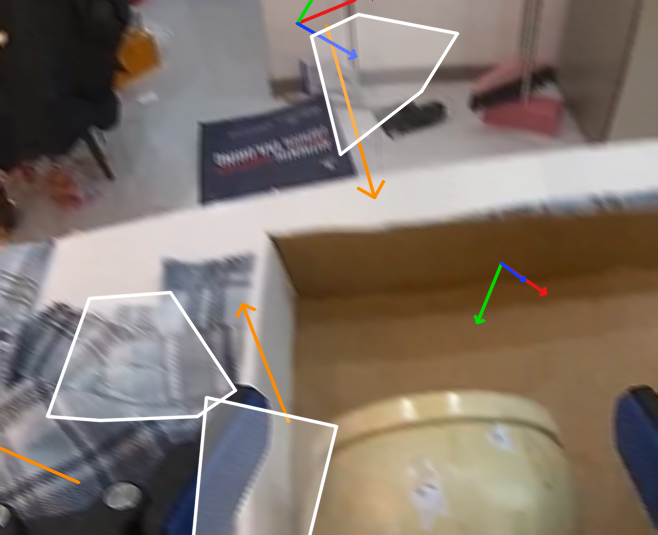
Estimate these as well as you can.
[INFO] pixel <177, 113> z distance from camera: 1.7 m
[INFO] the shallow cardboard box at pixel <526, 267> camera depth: 0.2 m
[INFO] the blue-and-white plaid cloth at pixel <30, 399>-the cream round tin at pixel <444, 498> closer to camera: the cream round tin
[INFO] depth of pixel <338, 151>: 1.4 m
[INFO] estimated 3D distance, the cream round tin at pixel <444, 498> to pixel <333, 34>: 1.5 m
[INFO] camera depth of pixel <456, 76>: 1.5 m
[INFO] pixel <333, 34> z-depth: 1.4 m
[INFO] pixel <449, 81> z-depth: 1.6 m
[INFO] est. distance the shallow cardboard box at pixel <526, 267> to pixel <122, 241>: 0.2 m
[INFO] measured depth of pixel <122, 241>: 0.3 m
